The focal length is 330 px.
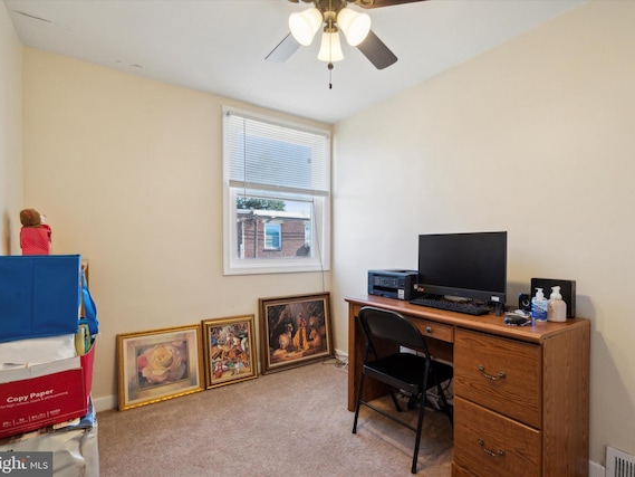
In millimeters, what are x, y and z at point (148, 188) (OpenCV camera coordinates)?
(-1319, -395, 2696)

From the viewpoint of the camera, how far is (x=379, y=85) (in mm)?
2694

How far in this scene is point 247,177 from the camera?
315 cm

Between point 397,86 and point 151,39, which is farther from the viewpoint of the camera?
point 397,86

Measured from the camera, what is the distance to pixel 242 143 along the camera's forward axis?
10.3ft

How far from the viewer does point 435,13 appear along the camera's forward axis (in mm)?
1840

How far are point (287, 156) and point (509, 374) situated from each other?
8.72ft

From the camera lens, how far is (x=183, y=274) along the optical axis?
2.84m

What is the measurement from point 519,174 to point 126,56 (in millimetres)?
2727

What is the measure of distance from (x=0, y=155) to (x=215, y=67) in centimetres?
140

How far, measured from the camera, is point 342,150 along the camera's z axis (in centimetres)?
348

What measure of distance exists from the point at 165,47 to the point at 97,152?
0.91 meters

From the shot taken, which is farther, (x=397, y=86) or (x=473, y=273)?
(x=397, y=86)

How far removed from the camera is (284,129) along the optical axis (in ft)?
11.0

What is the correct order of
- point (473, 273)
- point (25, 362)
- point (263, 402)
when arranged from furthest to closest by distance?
point (263, 402) > point (473, 273) > point (25, 362)

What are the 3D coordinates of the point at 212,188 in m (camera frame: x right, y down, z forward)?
(-0.91, -0.44, 2.97)

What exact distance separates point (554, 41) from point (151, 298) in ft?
10.6

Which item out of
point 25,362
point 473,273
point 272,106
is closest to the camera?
point 25,362

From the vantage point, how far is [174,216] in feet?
9.19

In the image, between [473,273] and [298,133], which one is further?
[298,133]

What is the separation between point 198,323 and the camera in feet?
9.52

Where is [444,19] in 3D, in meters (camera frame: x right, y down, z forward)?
(0.73, -1.25, 1.89)

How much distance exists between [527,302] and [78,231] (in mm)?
2949
